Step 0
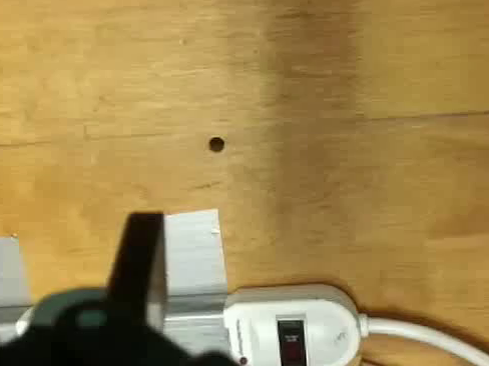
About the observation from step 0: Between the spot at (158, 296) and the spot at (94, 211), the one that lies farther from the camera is the spot at (94, 211).
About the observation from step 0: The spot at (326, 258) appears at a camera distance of 0.45m.
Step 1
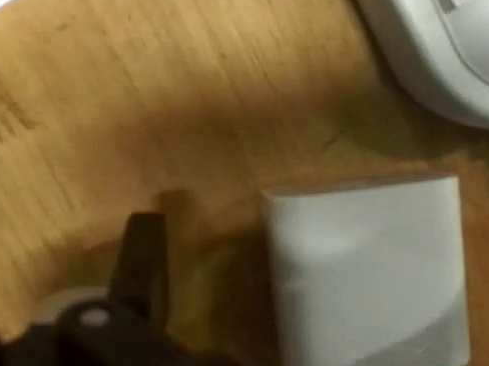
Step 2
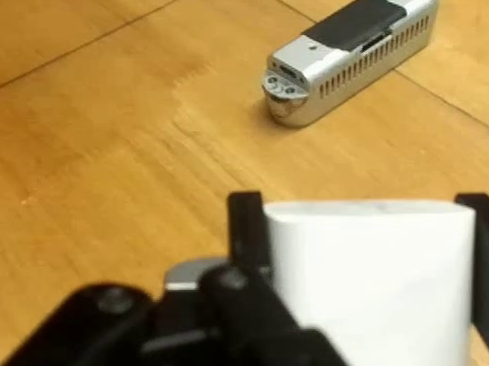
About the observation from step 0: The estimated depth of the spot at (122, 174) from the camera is 0.46m.
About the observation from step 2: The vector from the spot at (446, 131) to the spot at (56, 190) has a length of 0.15m.
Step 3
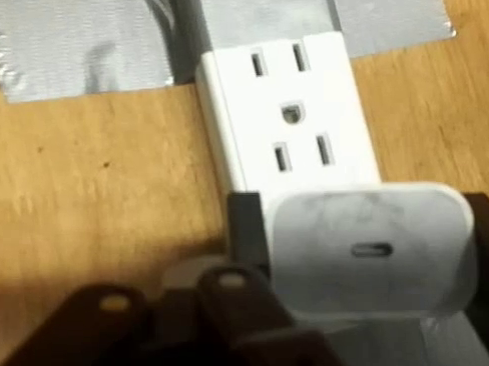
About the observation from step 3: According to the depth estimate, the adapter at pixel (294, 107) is 0.21m from the camera.
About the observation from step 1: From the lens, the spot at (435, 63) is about 0.15m away.
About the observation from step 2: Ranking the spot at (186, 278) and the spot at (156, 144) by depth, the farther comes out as the spot at (156, 144).
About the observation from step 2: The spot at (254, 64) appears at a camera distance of 0.32m.
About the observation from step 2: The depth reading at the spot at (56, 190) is 0.28m.
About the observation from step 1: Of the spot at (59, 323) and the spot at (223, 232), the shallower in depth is the spot at (59, 323).
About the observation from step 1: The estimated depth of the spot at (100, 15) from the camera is 0.17m.
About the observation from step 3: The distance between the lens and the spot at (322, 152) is 0.21m.
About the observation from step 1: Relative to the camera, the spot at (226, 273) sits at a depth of 0.18m.
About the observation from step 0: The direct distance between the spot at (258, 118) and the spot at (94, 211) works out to 0.12m.
